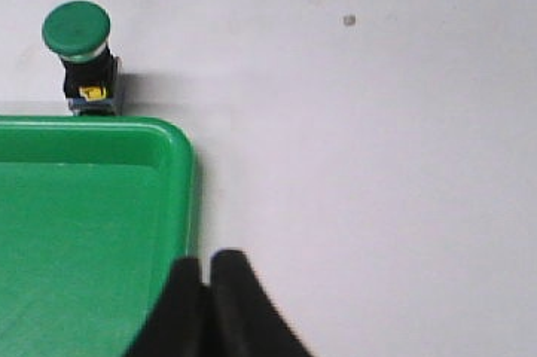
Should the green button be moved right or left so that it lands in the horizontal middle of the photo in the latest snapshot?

right

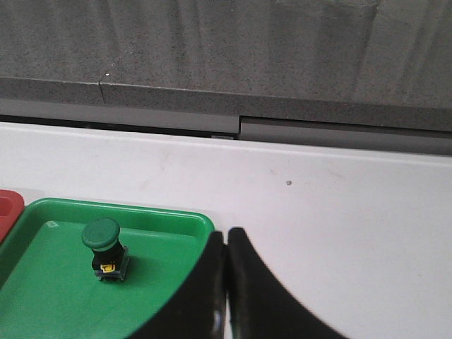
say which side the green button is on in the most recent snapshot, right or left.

left

